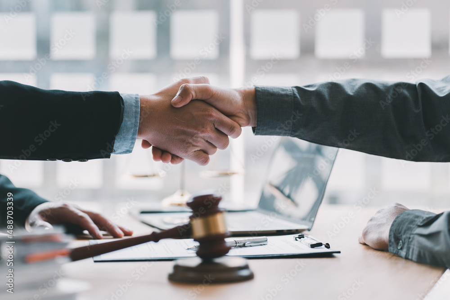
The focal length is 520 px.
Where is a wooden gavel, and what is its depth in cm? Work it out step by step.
Position in the image: (195, 230)
Endpoints: (69, 255), (225, 221)
Size in pixels = √((225 - 69)² + (255 - 221)²) = 160 px
Physical size ≈ 19.7 cm
Depth = focal length · physical size / size in pixels = 520 · 19.7 / 160 = 64.0 cm
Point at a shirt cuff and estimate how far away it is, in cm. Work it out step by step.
Position in the image: (128, 124)
Endpoints: (123, 154), (133, 93)
Size in pixels = √((133 - 123)² + (154 - 93)²) = 62 px
Physical size ≈ 10.7 cm
Depth = focal length · physical size / size in pixels = 520 · 10.7 / 62 = 89.7 cm
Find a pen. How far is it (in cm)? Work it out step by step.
Position in the image: (242, 243)
Endpoints: (186, 249), (266, 240)
Size in pixels = √((266 - 186)² + (249 - 240)²) = 81 px
Physical size ≈ 11.6 cm
Depth = focal length · physical size / size in pixels = 520 · 11.6 / 81 = 74.5 cm
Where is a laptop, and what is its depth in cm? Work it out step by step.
Position in the image: (277, 194)
Endpoints: (149, 225), (331, 168)
Size in pixels = √((331 - 149)² + (225 - 168)²) = 191 px
Physical size ≈ 34.8 cm
Depth = focal length · physical size / size in pixels = 520 · 34.8 / 191 = 94.7 cm
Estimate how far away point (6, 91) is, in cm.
81.6
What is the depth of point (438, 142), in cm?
90.1
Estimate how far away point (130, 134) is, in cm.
92.4
